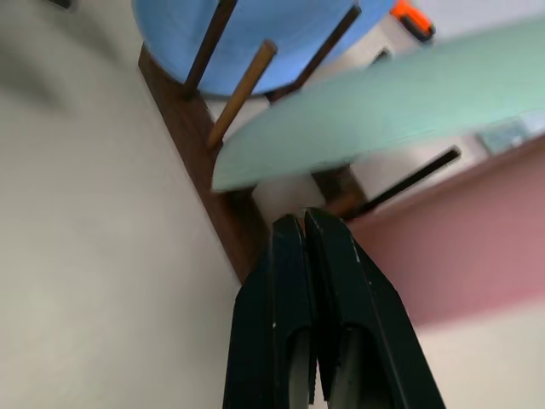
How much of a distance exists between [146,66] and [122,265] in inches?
5.12

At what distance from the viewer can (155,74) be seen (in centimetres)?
21.6

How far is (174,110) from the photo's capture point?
0.692 ft

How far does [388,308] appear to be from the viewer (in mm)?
62

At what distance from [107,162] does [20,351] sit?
10.2 centimetres

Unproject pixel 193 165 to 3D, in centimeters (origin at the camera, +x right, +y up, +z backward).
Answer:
(-4.6, 2.4, -20.6)

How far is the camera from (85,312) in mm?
155

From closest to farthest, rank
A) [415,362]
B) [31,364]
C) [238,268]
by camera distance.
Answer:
[415,362] → [31,364] → [238,268]

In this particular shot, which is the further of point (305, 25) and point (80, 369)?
point (305, 25)

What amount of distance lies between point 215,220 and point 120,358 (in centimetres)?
8.6

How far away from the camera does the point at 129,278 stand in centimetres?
17.1

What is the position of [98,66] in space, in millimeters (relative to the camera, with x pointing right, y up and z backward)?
(-109, 88, -214)

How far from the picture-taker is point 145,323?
0.165 meters

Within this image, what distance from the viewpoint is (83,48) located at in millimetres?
215

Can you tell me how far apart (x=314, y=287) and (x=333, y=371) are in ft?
0.055

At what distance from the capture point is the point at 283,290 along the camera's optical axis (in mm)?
65

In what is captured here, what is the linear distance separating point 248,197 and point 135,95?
0.334ft

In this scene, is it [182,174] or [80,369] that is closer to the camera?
[80,369]

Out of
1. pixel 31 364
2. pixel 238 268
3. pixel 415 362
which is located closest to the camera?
pixel 415 362

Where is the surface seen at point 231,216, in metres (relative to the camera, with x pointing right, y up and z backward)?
(-0.021, -0.007, -0.194)

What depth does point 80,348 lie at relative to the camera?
5.82 inches

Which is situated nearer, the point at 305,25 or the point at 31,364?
the point at 31,364
